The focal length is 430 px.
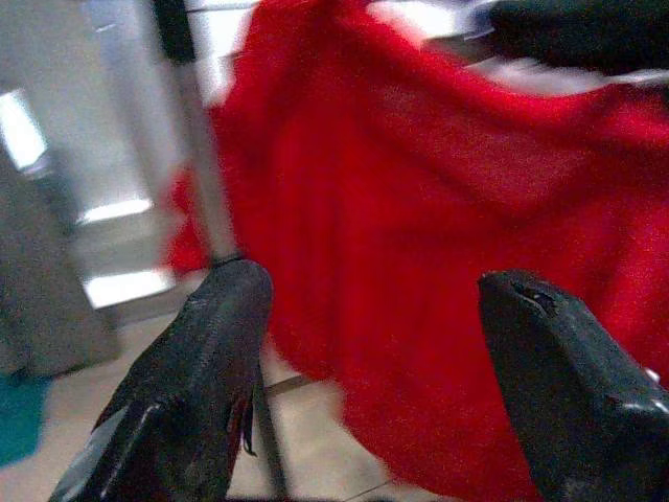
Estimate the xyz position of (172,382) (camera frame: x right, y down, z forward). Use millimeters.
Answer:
(-24, 18, 61)

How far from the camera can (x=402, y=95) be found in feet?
0.847

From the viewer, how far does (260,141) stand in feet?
1.078

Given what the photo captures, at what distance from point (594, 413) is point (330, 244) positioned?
0.287 m

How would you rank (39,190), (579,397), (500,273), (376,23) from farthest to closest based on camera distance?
(39,190)
(376,23)
(500,273)
(579,397)

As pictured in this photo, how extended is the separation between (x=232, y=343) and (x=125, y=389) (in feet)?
0.060

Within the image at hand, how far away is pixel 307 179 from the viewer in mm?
331

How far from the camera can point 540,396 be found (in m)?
0.073

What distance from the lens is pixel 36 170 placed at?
891mm

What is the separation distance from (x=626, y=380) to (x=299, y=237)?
306 millimetres

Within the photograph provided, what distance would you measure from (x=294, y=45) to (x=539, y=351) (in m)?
0.262

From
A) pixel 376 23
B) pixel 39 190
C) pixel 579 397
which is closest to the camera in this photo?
pixel 579 397

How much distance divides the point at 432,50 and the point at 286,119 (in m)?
0.122

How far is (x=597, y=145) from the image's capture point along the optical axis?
0.202 meters

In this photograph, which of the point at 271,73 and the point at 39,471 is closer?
the point at 271,73

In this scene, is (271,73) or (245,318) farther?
(271,73)

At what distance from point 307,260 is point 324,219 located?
4.4 cm

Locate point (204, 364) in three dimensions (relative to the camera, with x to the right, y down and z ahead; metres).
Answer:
(-0.020, 0.017, 0.064)

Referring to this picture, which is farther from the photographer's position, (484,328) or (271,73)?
(271,73)

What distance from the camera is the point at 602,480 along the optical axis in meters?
0.061

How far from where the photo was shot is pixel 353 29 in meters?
0.251

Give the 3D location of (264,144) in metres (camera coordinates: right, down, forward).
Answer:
(-0.057, -0.085, 0.330)

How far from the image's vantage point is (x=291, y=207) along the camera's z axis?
348mm
